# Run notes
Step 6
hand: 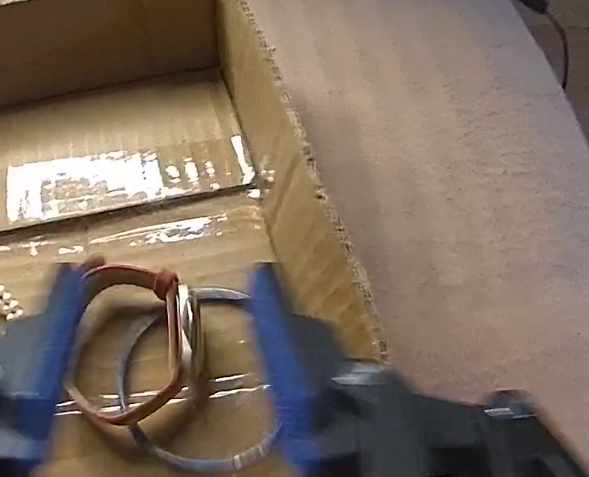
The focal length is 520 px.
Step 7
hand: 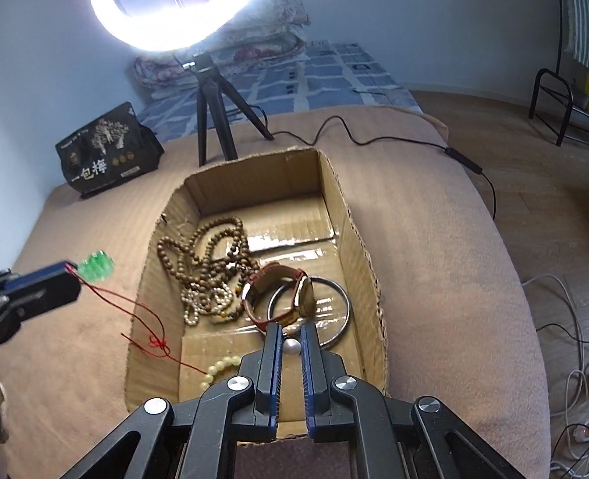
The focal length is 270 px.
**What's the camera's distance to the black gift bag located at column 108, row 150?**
~43 centimeters

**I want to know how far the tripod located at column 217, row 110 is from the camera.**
~33 centimeters

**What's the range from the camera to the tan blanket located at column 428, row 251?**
~25 centimeters

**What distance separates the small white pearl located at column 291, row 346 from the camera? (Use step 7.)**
~20 centimeters

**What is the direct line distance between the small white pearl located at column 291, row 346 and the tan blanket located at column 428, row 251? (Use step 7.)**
~16 centimeters

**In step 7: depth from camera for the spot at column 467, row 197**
~29 centimeters

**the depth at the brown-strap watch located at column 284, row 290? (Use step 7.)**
~24 centimeters

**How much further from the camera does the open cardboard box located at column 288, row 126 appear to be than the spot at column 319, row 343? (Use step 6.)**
~8 centimeters

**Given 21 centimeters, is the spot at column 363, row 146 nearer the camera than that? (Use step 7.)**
No

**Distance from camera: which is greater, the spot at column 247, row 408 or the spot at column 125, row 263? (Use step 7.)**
The spot at column 125, row 263

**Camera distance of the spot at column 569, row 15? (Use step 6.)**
~81 centimeters

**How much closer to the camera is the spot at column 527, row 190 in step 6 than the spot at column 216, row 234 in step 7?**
4 centimeters

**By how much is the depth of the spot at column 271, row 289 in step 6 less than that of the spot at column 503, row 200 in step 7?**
58 centimeters

